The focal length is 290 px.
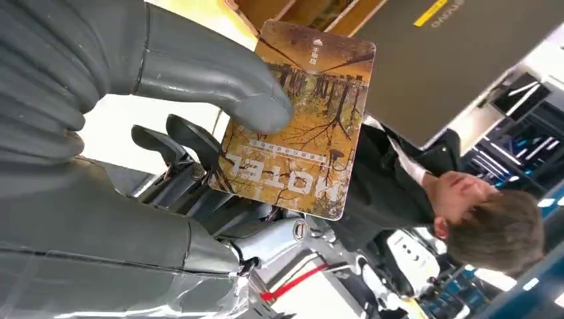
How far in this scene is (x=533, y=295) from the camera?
9.719 ft

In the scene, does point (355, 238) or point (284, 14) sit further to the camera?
point (355, 238)

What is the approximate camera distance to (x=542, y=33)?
304 mm

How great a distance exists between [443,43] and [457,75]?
0.057 meters

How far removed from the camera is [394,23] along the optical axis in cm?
41.7

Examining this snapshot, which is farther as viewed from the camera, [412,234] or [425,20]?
[412,234]

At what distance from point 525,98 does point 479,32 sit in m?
3.010

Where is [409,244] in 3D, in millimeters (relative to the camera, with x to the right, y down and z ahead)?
(823, 536, 1856)

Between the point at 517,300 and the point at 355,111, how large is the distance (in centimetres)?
406.9

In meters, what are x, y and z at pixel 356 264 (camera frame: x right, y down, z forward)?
(0.476, 0.656, 1.835)

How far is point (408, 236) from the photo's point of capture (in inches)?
75.29

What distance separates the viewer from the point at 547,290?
114.82 inches

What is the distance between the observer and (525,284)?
3.045 m

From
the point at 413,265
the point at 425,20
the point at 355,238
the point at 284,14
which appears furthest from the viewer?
the point at 413,265

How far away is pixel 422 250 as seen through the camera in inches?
70.94

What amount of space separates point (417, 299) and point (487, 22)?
1.902 m

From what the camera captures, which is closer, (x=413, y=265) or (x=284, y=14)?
(x=284, y=14)

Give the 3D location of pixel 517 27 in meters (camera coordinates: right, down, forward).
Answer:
(0.264, -0.151, 0.320)

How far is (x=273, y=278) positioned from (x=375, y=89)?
532.3cm

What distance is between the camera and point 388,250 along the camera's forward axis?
1854 millimetres

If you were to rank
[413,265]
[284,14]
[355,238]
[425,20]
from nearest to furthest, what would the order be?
[284,14], [425,20], [355,238], [413,265]

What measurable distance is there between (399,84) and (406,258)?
5.637 feet

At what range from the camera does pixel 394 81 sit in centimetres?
37.4
